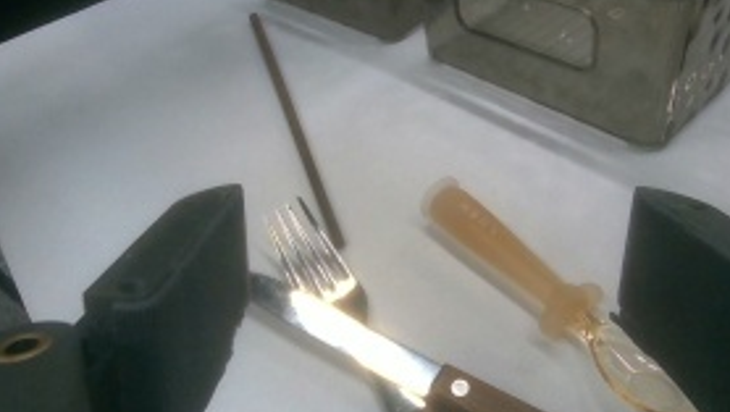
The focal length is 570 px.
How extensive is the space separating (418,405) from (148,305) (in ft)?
0.463

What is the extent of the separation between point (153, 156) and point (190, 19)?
17.2cm

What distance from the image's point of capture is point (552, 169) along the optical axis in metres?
0.259

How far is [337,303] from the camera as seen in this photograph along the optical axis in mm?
233

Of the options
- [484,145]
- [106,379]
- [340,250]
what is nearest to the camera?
[106,379]

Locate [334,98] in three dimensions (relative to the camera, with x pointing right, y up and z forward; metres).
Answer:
(-0.018, 0.064, 0.335)

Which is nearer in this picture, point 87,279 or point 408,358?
point 408,358

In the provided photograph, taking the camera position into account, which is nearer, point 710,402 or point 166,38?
point 710,402

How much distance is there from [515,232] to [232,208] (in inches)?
6.75

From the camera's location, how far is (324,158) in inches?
11.75

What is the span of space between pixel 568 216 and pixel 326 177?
0.117 meters

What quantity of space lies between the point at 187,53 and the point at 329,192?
200 mm

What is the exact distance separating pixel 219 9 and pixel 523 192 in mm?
314

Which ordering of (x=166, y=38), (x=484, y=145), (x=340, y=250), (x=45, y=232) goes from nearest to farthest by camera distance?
(x=340, y=250) < (x=484, y=145) < (x=45, y=232) < (x=166, y=38)

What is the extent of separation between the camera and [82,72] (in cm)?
42.1

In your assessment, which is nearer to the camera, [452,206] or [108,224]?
[452,206]

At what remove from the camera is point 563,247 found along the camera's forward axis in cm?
22.9

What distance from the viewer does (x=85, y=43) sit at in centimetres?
45.7

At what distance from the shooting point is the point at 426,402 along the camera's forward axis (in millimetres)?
188

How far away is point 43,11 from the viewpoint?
1174 mm

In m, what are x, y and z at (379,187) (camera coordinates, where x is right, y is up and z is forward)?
(0.007, 0.009, 0.274)

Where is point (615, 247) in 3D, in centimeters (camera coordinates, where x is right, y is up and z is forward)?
(10.0, -1.7, 22.4)

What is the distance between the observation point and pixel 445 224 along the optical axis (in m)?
0.240
